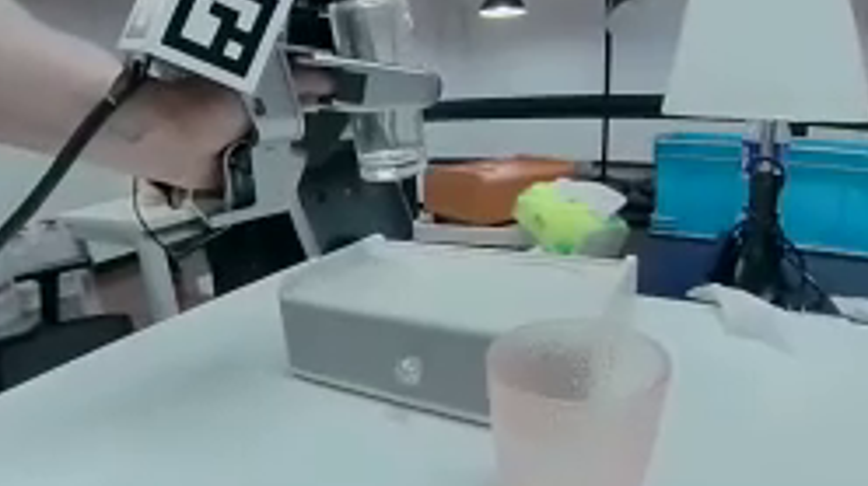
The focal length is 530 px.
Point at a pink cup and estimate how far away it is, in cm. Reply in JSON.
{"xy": [593, 379], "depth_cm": 25.7}
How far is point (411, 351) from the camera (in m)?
0.35
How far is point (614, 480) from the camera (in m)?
0.21
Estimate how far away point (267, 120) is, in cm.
29.3
